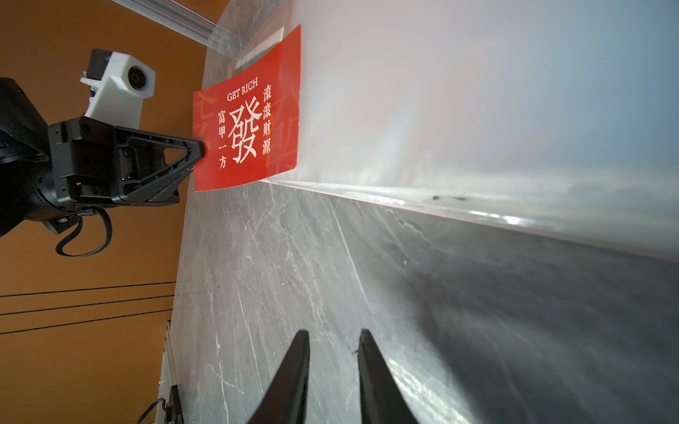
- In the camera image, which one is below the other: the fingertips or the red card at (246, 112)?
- In the camera image, the fingertips are below the red card at (246, 112).
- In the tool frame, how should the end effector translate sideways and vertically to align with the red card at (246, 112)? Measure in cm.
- You'd move 7.7 centimeters left and 6.4 centimeters up.
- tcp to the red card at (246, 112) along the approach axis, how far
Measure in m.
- The red card at (246, 112): 0.156 meters.
